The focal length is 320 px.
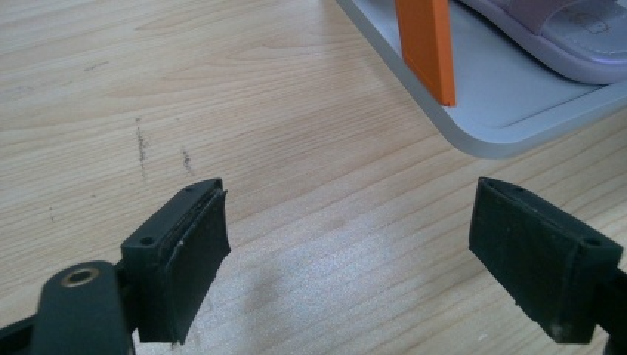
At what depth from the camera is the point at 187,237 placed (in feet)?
0.236

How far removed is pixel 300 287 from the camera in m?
0.127

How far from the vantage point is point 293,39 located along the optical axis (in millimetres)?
200

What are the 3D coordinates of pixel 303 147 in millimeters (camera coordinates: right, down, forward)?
(-5, -15, 160)

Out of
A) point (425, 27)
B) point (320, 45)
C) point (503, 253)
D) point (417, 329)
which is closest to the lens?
point (503, 253)

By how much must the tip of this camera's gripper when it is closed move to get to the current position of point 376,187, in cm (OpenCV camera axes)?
(1.9, -0.3, 3.4)

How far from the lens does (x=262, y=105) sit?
17.4 centimetres

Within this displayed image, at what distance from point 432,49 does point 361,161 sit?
0.060 metres

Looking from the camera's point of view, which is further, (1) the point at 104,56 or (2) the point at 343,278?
(1) the point at 104,56

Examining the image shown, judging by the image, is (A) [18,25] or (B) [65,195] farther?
(A) [18,25]

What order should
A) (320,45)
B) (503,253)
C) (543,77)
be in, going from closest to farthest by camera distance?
(503,253)
(543,77)
(320,45)

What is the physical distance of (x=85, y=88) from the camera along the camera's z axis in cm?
18.4

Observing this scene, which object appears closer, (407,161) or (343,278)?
(343,278)

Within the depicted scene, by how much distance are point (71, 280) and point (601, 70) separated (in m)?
0.216

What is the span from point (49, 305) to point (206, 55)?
0.172 m

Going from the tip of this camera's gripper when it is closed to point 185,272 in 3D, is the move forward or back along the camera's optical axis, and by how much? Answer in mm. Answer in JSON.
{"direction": "back", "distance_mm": 42}

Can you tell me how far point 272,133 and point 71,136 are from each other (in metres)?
0.106

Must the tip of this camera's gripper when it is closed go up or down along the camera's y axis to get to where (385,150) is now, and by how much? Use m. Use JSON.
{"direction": "up", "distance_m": 0.021}

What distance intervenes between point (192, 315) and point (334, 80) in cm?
14.4

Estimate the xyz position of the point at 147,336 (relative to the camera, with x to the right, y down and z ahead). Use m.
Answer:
(-0.035, 0.033, 0.067)

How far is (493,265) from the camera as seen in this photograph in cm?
8.7

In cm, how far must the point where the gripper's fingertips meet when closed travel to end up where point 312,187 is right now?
3.7

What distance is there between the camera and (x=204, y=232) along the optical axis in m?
0.081

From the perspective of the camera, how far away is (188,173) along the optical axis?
0.154 m

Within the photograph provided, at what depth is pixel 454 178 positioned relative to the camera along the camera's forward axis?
0.488 feet

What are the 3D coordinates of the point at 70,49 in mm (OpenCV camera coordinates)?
(-154, -81, 201)

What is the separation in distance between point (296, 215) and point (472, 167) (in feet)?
0.281
